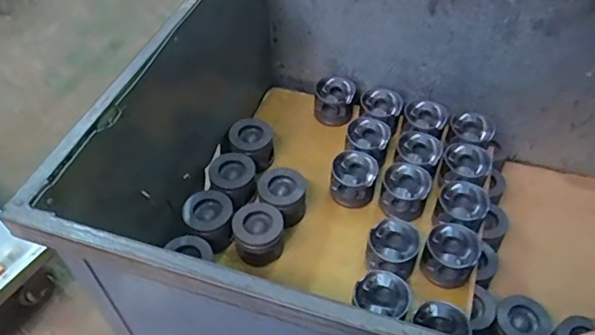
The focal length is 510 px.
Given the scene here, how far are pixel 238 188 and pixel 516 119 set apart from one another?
61.6cm

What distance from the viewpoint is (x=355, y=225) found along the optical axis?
98.0 cm

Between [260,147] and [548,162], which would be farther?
[548,162]

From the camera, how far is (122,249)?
49.8 centimetres

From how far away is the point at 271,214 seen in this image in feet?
2.95

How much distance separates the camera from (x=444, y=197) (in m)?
0.95

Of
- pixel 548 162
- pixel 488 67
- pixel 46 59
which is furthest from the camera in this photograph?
pixel 46 59

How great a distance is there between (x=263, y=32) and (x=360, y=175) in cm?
40.2

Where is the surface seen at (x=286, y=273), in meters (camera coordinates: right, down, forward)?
(-0.018, 0.186, 0.886)

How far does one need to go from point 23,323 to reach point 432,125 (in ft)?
3.27

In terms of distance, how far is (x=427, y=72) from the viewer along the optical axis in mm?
1079

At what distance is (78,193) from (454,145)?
70.3 cm

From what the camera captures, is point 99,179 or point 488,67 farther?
point 488,67

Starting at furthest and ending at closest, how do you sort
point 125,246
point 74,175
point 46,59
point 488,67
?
point 46,59 → point 488,67 → point 74,175 → point 125,246

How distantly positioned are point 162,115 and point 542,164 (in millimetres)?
835

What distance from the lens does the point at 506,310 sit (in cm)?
87.2

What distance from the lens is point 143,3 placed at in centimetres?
187.1

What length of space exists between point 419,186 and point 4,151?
3.722 feet

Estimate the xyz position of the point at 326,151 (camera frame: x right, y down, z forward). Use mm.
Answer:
(63, -36, 1107)

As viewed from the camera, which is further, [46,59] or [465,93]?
[46,59]

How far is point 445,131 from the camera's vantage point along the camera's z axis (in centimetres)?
103.8

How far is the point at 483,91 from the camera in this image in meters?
1.06

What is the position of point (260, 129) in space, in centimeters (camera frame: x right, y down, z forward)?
(-7.4, -7.7, 103.0)
